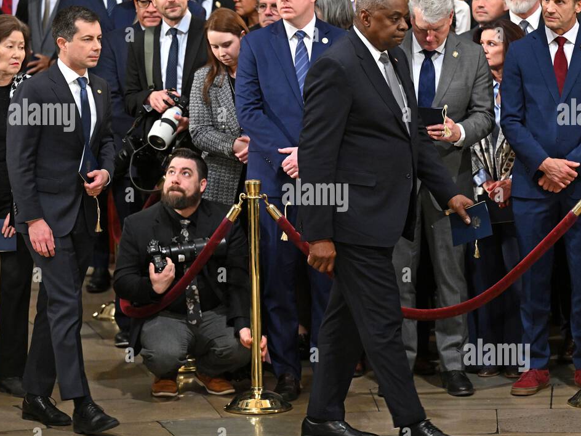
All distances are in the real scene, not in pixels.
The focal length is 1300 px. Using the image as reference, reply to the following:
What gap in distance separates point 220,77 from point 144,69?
80cm

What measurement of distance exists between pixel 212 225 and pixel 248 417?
1.20 metres

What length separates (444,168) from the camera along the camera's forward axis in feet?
20.8

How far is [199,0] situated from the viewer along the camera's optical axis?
9812 mm

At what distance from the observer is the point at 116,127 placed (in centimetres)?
856

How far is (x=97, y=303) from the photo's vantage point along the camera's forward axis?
30.4 feet

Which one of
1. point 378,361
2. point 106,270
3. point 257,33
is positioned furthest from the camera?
point 106,270

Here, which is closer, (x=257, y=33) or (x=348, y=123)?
(x=348, y=123)

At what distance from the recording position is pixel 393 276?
19.4ft

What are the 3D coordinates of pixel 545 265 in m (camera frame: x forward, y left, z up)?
(7.34, -1.45, -0.27)

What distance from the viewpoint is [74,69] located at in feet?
21.8

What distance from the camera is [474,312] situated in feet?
25.8

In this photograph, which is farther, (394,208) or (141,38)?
(141,38)

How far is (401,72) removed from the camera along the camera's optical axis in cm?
620

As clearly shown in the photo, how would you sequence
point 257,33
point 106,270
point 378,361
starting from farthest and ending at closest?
point 106,270 > point 257,33 > point 378,361

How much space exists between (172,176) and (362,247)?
1821 mm

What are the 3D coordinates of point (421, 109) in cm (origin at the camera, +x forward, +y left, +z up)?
(704, -71, 59)

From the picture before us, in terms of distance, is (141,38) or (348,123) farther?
(141,38)

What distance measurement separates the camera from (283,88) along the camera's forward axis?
7150 millimetres

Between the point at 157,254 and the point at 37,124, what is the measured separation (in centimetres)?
117

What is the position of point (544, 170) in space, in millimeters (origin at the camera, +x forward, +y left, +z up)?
(7191, -1414, 266)

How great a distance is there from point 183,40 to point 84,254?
2076 millimetres

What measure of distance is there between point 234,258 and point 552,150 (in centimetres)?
189
